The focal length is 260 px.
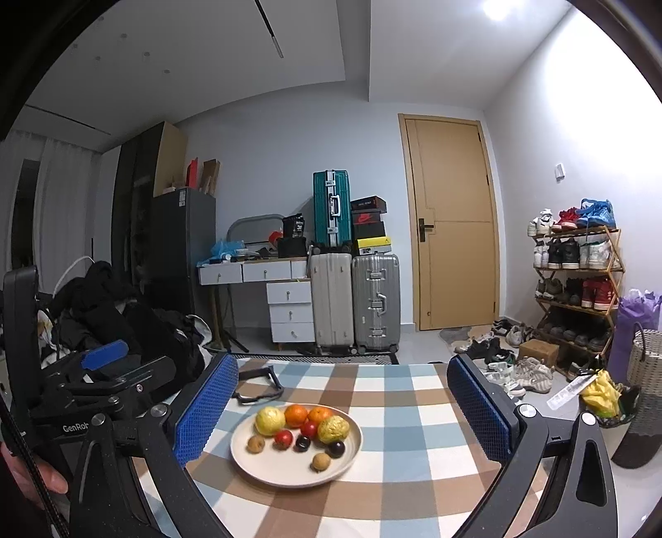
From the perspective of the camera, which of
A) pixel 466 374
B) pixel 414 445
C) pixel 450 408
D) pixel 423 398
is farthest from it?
pixel 423 398

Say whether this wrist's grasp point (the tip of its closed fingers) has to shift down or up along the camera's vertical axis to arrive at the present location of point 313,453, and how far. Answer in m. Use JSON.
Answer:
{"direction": "down", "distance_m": 0.208}

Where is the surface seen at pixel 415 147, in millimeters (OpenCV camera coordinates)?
(712, -1363, 2153)

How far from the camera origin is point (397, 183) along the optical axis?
2205 millimetres

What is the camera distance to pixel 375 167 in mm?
2198

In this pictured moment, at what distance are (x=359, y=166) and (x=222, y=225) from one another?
1.472 meters

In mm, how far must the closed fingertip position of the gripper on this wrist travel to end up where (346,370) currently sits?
521

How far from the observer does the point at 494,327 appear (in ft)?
6.390

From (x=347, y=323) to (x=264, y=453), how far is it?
156.6 cm

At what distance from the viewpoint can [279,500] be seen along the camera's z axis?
0.219 metres

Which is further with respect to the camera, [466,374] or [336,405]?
[336,405]

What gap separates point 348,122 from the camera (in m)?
2.159

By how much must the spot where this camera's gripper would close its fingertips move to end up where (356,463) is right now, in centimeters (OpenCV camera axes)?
(1.8, 21.0, 16.3)

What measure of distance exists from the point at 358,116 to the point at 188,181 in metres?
1.843

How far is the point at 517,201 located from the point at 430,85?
1391mm

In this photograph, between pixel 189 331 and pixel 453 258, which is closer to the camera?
pixel 189 331

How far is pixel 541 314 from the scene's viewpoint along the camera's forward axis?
161.4 centimetres

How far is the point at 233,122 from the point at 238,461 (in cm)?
304.1

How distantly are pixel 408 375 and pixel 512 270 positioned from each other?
2.159m

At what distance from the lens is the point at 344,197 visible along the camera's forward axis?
184.0cm

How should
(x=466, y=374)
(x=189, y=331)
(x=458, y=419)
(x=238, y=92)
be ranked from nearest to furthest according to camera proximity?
(x=466, y=374) < (x=458, y=419) < (x=189, y=331) < (x=238, y=92)

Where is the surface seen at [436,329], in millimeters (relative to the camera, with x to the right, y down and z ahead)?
(914, 415, 2338)

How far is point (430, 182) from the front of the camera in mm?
2184

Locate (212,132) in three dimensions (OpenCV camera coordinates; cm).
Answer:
(-150.3, -177.2, 223.2)

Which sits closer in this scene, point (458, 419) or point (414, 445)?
point (414, 445)

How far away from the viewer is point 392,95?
200.2 cm

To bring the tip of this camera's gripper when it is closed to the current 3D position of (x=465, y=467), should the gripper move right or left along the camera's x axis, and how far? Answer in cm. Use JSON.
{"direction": "right", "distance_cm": 16.5}
